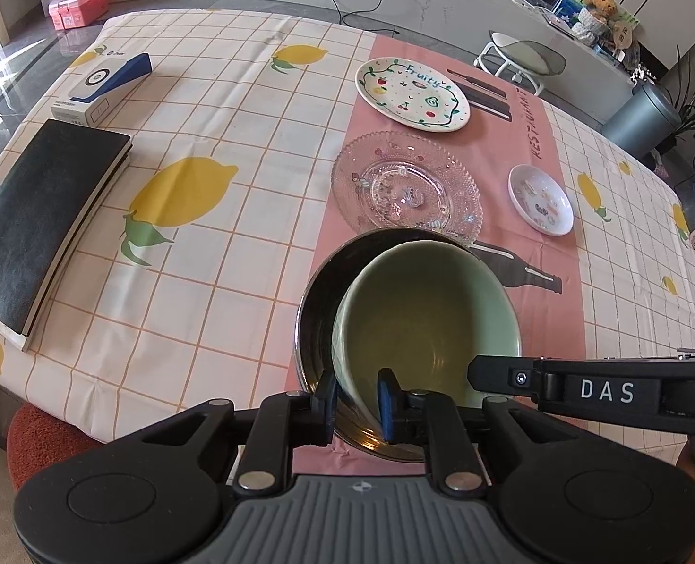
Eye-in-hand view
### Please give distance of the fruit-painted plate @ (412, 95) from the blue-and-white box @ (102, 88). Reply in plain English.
My estimate is 35.5 centimetres.

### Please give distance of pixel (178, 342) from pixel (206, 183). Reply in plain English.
My estimate is 13.8 centimetres.

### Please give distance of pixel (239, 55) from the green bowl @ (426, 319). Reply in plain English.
My estimate is 39.0 centimetres.

